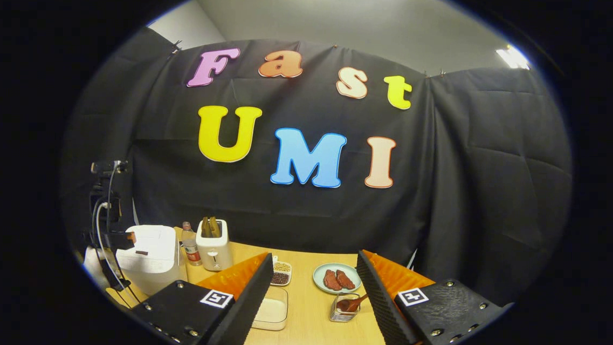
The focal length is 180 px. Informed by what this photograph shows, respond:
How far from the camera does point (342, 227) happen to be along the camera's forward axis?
2.854 feet

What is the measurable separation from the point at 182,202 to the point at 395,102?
1373mm

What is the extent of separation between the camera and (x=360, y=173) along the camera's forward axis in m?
0.863

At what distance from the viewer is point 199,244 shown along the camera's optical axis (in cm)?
46.3

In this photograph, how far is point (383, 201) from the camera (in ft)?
2.850

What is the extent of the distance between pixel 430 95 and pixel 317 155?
98.0 centimetres

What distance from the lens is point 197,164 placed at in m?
0.737

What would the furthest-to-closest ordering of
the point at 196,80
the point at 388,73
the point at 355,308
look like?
1. the point at 388,73
2. the point at 196,80
3. the point at 355,308

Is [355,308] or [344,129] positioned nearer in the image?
[355,308]

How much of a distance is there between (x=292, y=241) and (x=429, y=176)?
891mm

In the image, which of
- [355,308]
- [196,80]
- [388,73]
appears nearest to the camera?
[355,308]

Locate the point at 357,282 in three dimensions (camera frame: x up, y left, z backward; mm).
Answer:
(-481, -193, -529)

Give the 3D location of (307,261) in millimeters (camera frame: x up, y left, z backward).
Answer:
(-447, 2, -686)

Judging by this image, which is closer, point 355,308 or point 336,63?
point 355,308

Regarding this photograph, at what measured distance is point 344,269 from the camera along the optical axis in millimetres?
615

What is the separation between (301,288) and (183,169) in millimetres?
815

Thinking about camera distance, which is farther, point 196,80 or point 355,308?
point 196,80

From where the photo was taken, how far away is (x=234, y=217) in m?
0.797

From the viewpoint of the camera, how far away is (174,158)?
70.7cm

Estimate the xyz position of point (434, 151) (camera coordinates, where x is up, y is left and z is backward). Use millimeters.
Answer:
(156, -774, -845)

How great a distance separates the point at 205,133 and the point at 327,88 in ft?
2.169

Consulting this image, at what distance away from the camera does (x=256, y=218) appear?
0.818 meters

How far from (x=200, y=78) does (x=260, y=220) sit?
0.939 m
